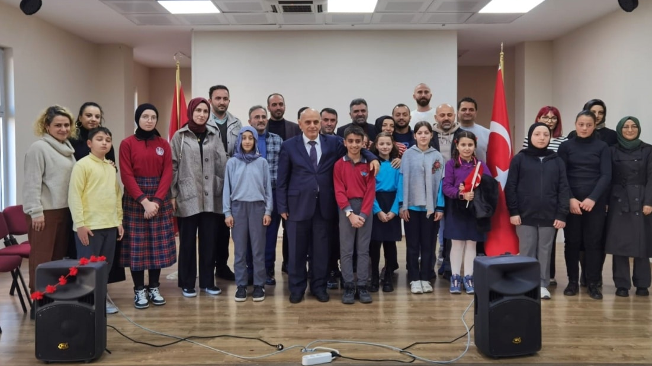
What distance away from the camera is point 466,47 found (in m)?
9.21

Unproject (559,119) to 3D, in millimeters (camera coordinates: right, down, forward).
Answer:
(2147, -582, 4772)

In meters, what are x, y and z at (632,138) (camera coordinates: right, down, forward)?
(2.62, -0.39, 4.45)

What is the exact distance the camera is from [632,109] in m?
6.44

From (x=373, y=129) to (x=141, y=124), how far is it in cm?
218

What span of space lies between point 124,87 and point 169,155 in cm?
543

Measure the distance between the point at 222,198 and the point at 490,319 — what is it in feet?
8.01

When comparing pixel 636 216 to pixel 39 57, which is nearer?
pixel 636 216

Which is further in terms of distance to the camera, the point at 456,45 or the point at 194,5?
the point at 456,45

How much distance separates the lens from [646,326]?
367 cm

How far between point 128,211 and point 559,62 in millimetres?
7354

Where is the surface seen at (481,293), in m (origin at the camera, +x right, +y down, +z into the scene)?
(0.90, 0.64, 3.01)

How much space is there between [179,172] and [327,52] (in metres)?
4.26

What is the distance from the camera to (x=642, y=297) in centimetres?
446

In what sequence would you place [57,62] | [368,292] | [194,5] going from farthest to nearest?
[57,62], [194,5], [368,292]

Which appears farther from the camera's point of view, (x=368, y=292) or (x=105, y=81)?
(x=105, y=81)

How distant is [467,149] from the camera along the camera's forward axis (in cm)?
435

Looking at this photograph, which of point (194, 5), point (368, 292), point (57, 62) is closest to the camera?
point (368, 292)

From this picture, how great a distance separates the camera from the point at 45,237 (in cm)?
373

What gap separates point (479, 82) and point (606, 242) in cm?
794

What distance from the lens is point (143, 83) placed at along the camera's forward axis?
1157 centimetres

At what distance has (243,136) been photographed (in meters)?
4.24

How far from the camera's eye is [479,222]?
4371 millimetres
